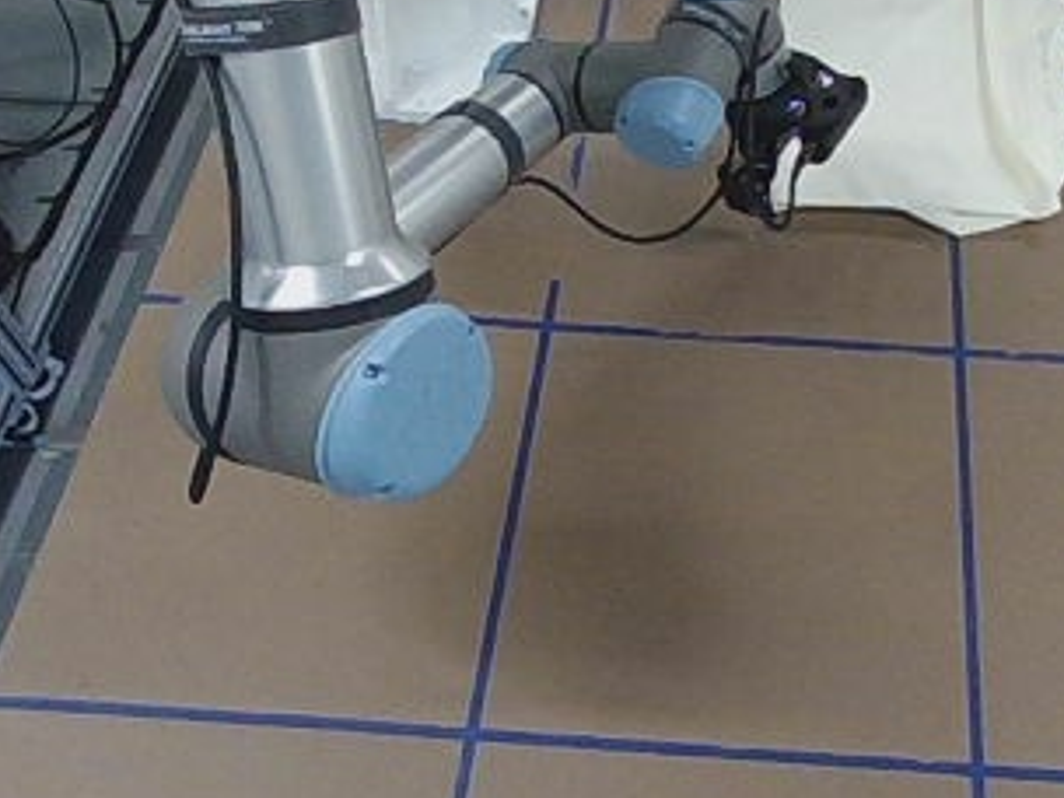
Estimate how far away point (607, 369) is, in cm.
122.9
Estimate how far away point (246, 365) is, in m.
0.727
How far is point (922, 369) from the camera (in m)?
1.229
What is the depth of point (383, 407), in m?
0.703
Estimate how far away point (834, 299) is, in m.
1.276
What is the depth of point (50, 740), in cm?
102.0
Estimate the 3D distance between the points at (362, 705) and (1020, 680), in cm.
53.1
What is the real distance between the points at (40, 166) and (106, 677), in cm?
162.9
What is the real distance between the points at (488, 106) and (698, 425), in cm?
35.4
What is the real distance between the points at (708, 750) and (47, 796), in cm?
51.0
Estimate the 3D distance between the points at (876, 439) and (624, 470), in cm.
23.2
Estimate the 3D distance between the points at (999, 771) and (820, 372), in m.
0.400
